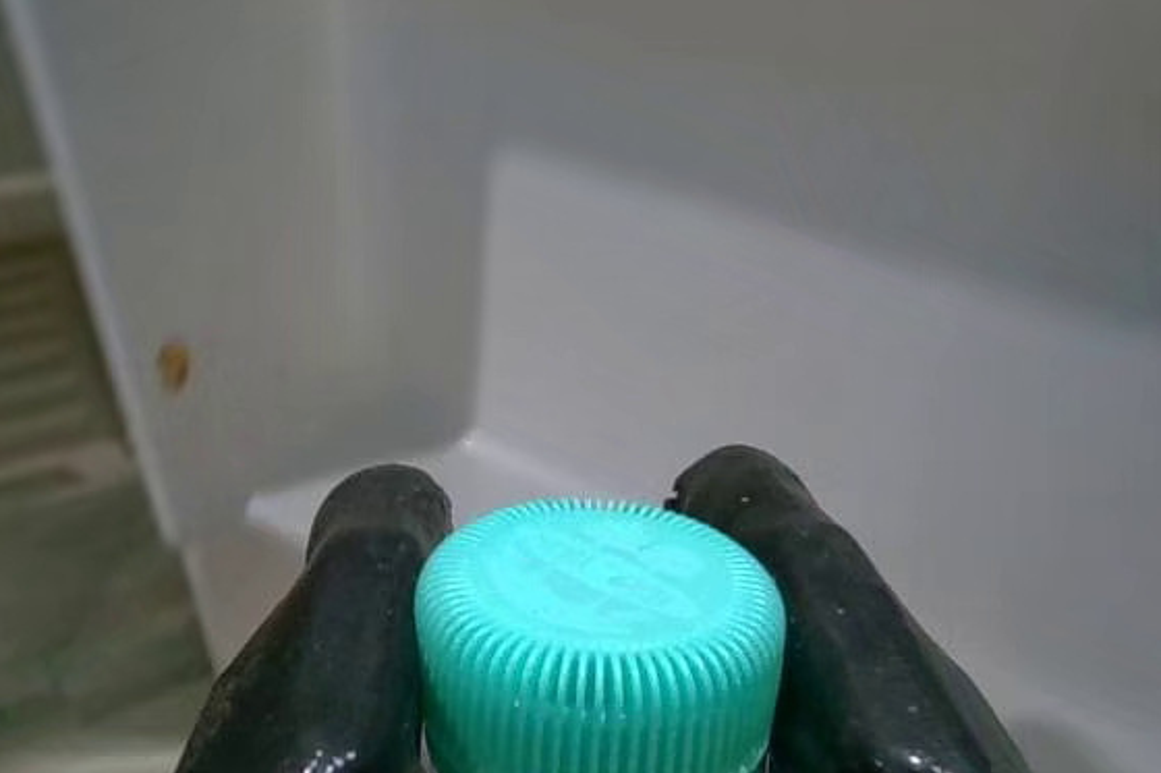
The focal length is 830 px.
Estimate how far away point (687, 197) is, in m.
0.208
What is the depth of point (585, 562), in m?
0.072
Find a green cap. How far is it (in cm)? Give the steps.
Location: (600, 639)
Edges: (423, 678), (778, 678)
Apparent size = 778 − 423 = 355 px
Actual size ≈ 2.8 cm
Distance = focal length × actual size / apparent size = 830 × 2.8 / 355 = 6.5 cm
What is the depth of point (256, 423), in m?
0.263
